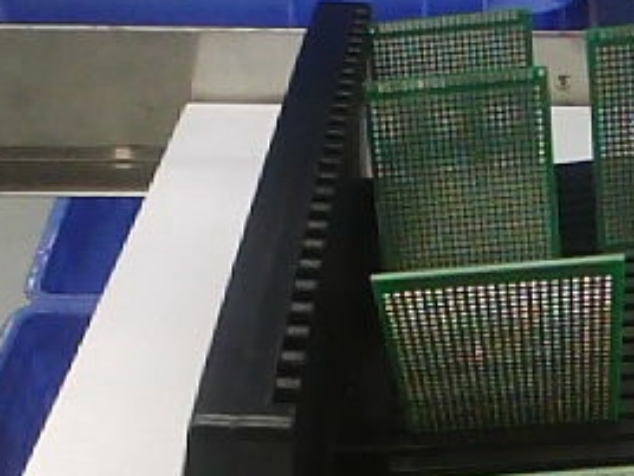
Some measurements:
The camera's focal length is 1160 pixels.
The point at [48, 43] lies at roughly 0.581 m from the camera.
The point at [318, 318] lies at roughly 0.268 m from the camera.
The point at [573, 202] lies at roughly 0.425 m from the camera.
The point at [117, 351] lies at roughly 0.409 m from the camera.
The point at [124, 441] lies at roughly 0.367 m from the camera.
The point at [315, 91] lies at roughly 0.369 m from the camera.
